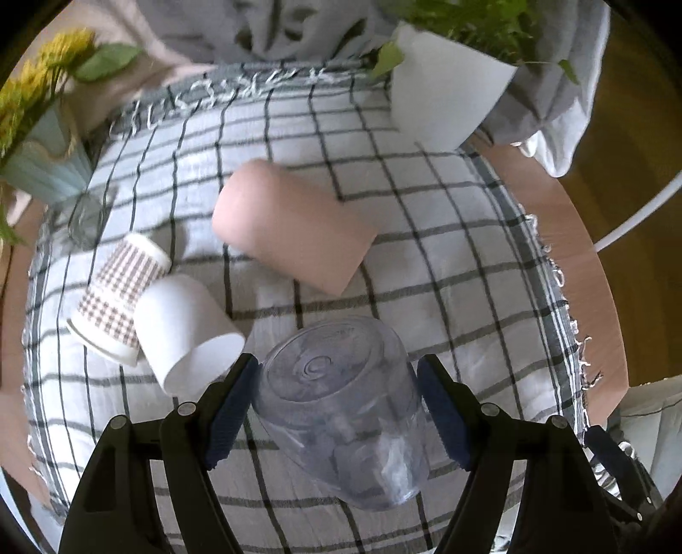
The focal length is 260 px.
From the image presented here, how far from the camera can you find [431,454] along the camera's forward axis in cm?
16.8

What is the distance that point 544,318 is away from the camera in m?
0.21

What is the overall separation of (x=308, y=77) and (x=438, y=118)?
0.21 m

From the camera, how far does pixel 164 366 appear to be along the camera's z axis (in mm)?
120

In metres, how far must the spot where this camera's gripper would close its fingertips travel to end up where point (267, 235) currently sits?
0.09

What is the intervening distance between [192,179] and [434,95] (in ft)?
0.92

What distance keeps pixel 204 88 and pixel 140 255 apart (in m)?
0.30

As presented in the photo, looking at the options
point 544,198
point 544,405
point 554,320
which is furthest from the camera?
point 544,198

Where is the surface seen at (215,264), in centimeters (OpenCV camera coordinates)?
(-10.5, -2.1, 20.9)

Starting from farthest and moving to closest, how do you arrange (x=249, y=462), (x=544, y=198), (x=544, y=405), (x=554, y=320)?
(x=544, y=198), (x=554, y=320), (x=544, y=405), (x=249, y=462)

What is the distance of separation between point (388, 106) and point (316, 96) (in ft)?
0.34

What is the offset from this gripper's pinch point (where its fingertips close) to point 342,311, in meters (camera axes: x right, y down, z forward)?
(0.004, -0.017, 0.074)

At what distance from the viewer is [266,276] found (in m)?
0.21

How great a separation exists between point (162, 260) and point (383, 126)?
0.30 m

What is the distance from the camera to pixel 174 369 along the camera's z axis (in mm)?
123

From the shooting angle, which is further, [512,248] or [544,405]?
[512,248]

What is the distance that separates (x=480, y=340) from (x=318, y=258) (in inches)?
6.20

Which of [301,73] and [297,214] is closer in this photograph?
[297,214]

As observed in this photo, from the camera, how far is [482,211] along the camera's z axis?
0.828 ft

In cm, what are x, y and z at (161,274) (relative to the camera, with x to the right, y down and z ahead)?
(-13.8, -1.1, 17.2)

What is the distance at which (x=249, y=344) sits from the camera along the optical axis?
190 mm

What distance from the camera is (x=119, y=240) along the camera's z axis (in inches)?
8.32

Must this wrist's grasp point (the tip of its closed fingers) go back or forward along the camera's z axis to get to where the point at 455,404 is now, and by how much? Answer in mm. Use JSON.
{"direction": "back", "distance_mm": 59}

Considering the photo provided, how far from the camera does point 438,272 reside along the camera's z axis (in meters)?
0.22

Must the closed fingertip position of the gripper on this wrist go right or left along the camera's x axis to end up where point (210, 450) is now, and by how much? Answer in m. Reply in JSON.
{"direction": "left", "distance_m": 0.037}

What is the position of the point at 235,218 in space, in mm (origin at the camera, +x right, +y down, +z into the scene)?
(-68, -47, 160)

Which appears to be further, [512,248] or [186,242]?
[512,248]
